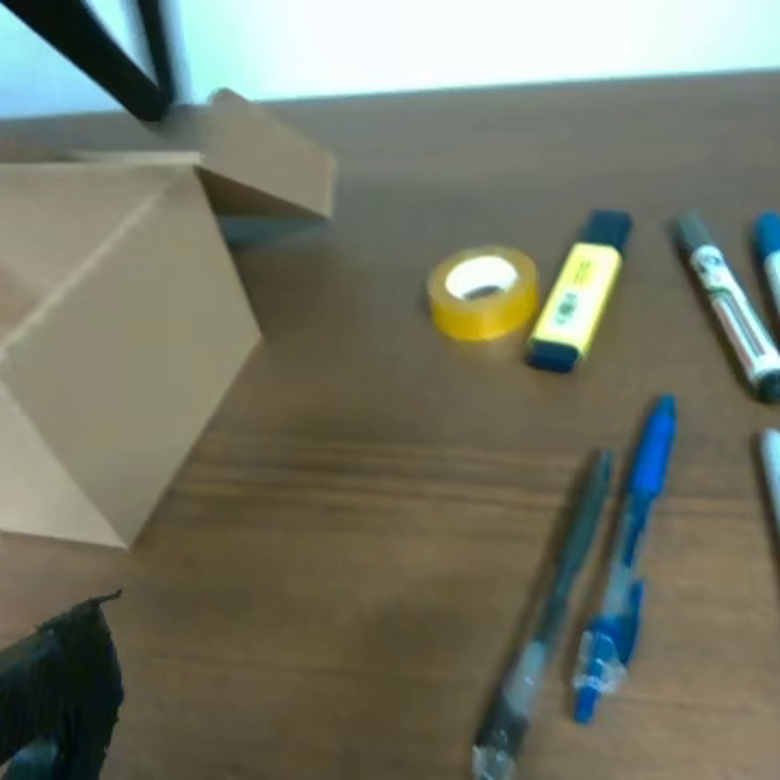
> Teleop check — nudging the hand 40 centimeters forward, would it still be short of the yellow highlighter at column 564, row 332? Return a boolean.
false
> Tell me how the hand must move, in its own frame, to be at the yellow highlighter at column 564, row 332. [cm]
right 4.5, down 4.2, forward 23.8
